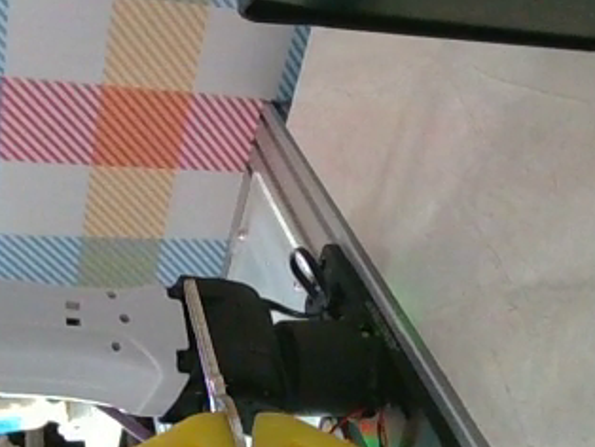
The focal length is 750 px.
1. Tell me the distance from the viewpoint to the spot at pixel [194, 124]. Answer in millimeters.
728 mm
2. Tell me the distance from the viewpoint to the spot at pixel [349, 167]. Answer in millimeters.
560 mm
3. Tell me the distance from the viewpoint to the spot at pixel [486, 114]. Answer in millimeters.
413 mm
